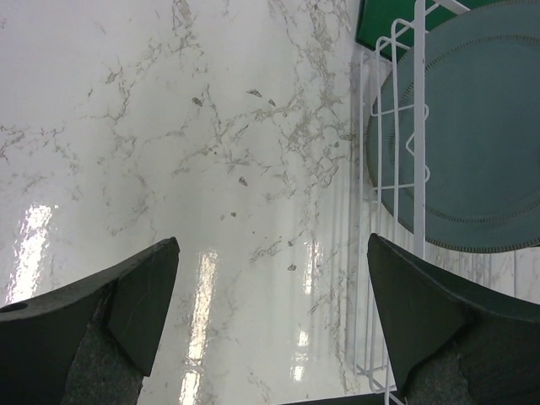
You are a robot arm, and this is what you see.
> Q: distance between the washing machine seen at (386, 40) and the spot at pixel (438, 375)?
I don't see any washing machine in this image.
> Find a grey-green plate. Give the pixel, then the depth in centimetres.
(472, 126), 30.5 cm
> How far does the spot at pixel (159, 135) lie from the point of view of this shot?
28.7 cm
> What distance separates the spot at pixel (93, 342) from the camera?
8.2 cm
